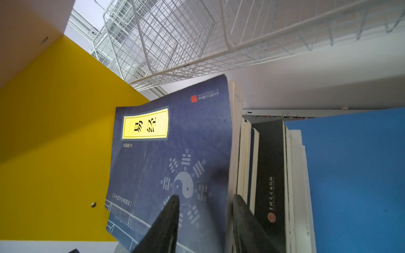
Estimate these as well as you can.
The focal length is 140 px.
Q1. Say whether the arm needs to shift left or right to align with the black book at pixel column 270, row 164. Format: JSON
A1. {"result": "right"}

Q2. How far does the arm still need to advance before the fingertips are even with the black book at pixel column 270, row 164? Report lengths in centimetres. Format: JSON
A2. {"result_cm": 3.7}

